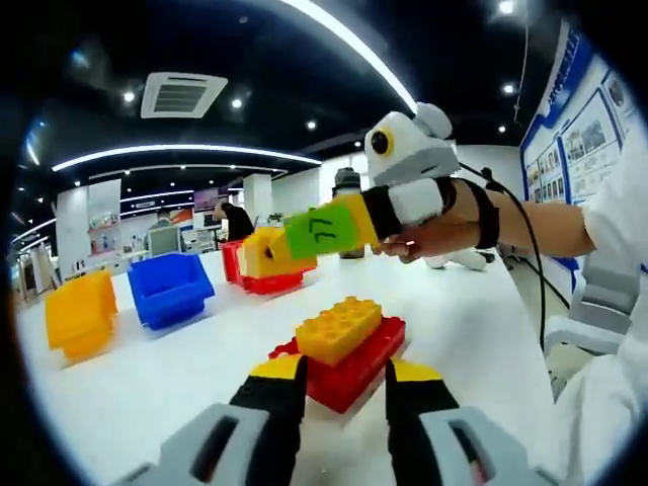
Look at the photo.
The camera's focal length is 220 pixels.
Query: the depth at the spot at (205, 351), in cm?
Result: Around 16.1 cm
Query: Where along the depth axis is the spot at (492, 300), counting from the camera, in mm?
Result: Around 226 mm
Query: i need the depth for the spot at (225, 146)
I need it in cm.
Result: Around 336.9 cm
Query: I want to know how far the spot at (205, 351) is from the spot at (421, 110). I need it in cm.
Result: Around 30.0 cm
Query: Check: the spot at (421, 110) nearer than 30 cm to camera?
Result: Yes
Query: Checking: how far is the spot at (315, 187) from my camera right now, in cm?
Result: Around 553.2 cm
